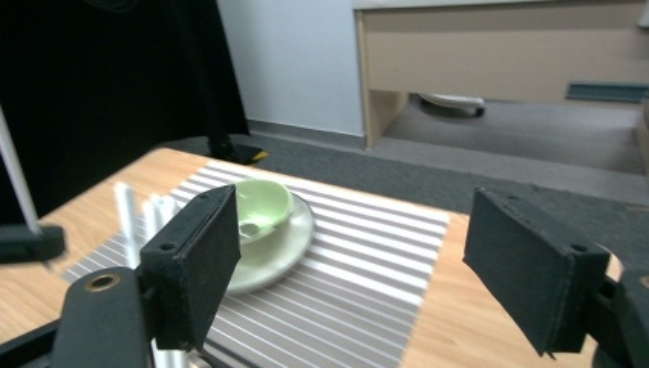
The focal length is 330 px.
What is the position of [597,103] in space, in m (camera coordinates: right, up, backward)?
(0.938, 0.273, -1.129)

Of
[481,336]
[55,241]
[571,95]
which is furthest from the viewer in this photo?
[571,95]

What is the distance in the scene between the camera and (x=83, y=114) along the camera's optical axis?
1401mm

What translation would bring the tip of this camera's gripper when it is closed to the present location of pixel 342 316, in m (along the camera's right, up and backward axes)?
(0.010, -0.132, -0.234)

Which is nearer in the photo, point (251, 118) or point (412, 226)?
point (412, 226)

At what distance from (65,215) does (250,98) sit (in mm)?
1480

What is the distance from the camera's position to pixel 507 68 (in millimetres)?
1210

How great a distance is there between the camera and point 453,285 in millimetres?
357

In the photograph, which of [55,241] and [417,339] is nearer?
[55,241]

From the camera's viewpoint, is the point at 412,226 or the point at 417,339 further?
the point at 412,226

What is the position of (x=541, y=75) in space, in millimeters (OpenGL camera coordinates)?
(770, 380, -1168)

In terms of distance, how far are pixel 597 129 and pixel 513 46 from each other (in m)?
0.79

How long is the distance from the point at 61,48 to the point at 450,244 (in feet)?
5.14

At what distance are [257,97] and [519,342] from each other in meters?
1.81

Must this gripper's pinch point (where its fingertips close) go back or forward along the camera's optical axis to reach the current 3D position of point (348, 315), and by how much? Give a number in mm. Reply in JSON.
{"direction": "forward", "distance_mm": 234}

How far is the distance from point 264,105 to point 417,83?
35.22 inches

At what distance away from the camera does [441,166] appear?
1509 mm

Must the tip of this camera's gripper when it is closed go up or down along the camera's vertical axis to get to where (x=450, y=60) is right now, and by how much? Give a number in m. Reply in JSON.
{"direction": "up", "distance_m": 0.486}

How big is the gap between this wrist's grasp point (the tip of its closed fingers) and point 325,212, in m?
0.37

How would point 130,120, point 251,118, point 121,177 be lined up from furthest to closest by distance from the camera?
1. point 251,118
2. point 130,120
3. point 121,177

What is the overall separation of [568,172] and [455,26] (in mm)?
760

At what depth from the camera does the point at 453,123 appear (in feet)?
5.90

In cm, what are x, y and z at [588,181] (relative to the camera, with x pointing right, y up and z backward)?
(104.5, 0.7, -130.1)

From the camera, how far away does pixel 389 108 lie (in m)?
1.82

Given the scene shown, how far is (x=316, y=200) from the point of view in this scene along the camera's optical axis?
0.51 meters

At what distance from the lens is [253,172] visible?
0.60 meters

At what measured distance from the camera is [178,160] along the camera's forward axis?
67.1 cm
